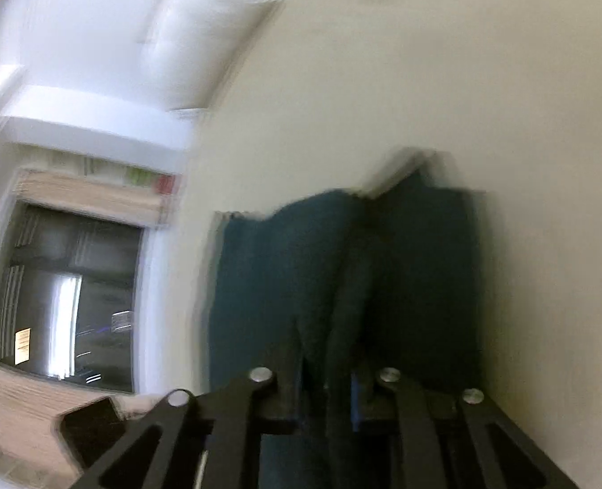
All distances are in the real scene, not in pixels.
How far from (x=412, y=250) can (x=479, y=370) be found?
5.5 cm

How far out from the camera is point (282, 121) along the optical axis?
297mm

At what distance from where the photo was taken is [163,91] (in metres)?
0.899

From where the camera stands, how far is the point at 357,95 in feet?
0.605

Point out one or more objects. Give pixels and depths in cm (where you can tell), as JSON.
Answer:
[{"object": "dark window", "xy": [68, 291]}, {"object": "white pillow", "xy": [206, 10]}, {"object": "garment", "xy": [429, 264], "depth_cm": 9.8}]

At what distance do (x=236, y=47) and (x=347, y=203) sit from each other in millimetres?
991

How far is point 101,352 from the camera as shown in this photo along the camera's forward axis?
64.86 inches

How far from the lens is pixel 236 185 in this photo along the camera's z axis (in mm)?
382

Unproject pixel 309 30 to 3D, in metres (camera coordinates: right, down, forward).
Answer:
(0.006, -0.316, 0.314)

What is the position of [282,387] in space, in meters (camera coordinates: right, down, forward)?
(-0.006, 0.042, 0.074)

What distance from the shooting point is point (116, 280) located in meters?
1.925

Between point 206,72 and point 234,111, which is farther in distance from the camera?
point 206,72

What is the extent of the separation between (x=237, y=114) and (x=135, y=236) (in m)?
2.104

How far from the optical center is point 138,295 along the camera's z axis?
1.991m

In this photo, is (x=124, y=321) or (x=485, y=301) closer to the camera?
(x=485, y=301)

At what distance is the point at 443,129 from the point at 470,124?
16 mm

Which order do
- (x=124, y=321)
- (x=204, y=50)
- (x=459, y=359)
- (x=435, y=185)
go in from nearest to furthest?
(x=459, y=359) → (x=435, y=185) → (x=204, y=50) → (x=124, y=321)

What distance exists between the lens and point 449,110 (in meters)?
0.113
